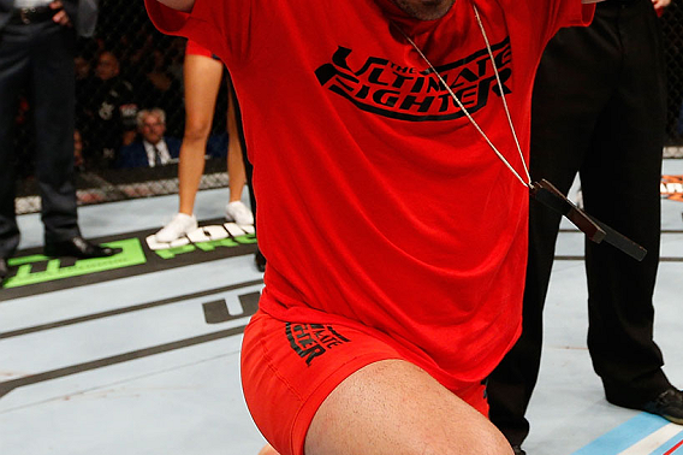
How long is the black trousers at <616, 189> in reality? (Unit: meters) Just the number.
0.89

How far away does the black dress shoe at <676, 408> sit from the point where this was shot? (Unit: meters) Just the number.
2.36

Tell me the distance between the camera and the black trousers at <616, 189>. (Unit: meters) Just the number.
2.31

